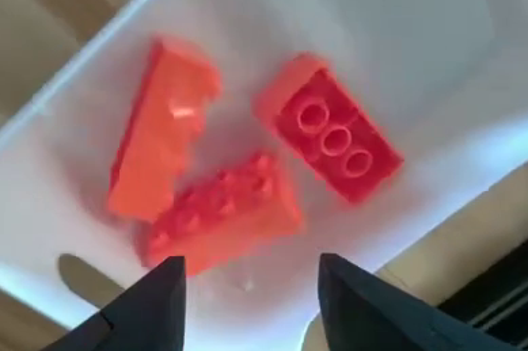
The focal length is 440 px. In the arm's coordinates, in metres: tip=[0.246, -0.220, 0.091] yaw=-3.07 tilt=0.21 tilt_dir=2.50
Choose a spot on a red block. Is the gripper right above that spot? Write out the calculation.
Red block: pixel (307, 107)
Spot straight below the gripper: (205, 136)
Error right in the image ≈ 0.037 m
Error up in the image ≈ 0.017 m
Image right, in the arm's axes = (cos(yaw), sin(yaw)) = (cos(-3.07), sin(-3.07)) = (-0.997, -0.072)
Image up, in the arm's axes = (-sin(yaw), cos(yaw)) = (0.072, -0.997)
Move = error right · image right + error up · image up = 0.037 · (-0.997, -0.072) + 0.017 · (0.072, -0.997) = (-0.036, -0.020) m
New position = tip + move = (0.246, -0.220) + (-0.036, -0.020) = (0.210, -0.240) m
Distance to move = √((-0.036)² + (-0.020)²) = 0.041 m
Lined up (within 0.02 m)? 0.041 ≥ 0.02, so no
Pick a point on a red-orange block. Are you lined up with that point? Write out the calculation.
Red-orange block: pixel (235, 210)
Spot straight below the gripper: (205, 136)
Error right in the image ≈ 0.008 m
Error up in the image ≈ -0.022 m
Image right, in the arm's axes = (cos(yaw), sin(yaw)) = (cos(-3.07), sin(-3.07)) = (-0.997, -0.072)
Image up, in the arm's axes = (-sin(yaw), cos(yaw)) = (0.072, -0.997)
Move = error right · image right + error up · image up = 0.008 · (-0.997, -0.072) + (-0.022) · (0.072, -0.997) = (-0.010, 0.021) m
New position = tip + move = (0.246, -0.220) + (-0.010, 0.021) = (0.236, -0.199) m
Distance to move = √((-0.010)² + 0.021²) = 0.023 m
Lined up (within 0.02 m)? 0.023 ≥ 0.02, so no
